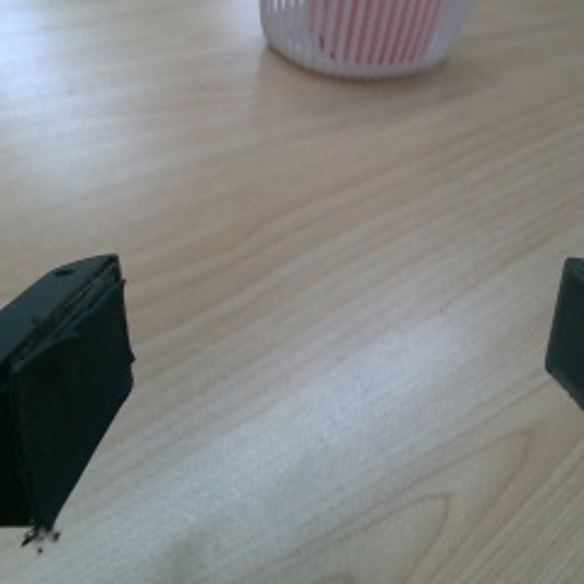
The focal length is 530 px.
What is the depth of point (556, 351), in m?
0.102
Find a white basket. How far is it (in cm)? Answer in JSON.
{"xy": [366, 40], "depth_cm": 28.8}
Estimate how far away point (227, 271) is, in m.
0.209
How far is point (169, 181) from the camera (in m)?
0.238
